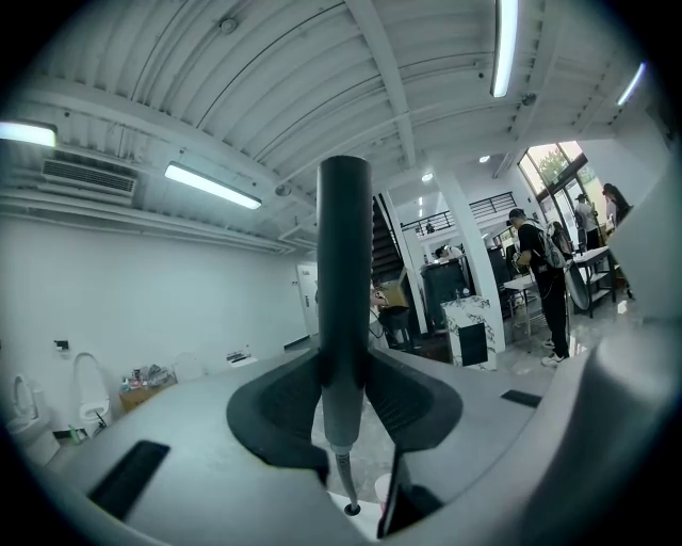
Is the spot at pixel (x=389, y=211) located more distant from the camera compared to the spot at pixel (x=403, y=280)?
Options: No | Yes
Yes
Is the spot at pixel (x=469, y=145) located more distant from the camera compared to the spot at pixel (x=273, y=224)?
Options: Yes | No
No
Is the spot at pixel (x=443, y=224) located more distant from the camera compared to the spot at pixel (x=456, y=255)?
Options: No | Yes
Yes
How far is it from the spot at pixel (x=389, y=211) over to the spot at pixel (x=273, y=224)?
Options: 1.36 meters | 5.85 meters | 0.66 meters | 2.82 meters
2.82 meters
